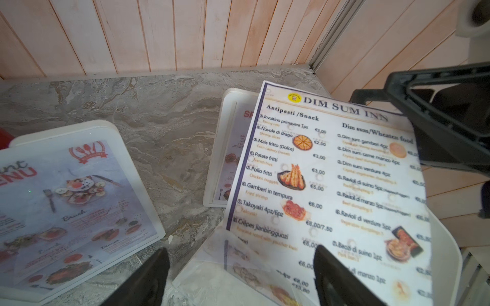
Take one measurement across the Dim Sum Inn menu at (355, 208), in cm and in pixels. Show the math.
Actual size ≈ 15.2 cm
Edges: (235, 178), (429, 227)
Size in pixels = sqrt((429 - 235)^2 + (227 - 178)^2) = 200 px
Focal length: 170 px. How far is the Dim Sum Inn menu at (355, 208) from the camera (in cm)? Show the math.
Distance = focal length * actual size / size in pixels = 170 * 15.2 / 200 = 12.9 cm
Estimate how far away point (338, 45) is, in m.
0.61
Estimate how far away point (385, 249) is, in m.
0.12
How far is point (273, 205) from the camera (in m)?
0.13
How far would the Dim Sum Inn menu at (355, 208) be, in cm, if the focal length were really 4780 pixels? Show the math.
Distance = focal length * actual size / size in pixels = 4780 * 15.2 / 200 = 363.3 cm
